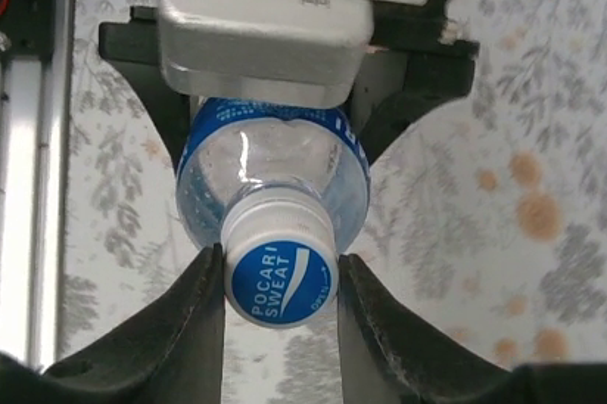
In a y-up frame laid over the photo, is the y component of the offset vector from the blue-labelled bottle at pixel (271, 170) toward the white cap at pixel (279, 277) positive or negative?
negative
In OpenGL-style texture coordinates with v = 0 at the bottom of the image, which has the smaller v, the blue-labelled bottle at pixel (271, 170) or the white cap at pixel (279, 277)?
the white cap
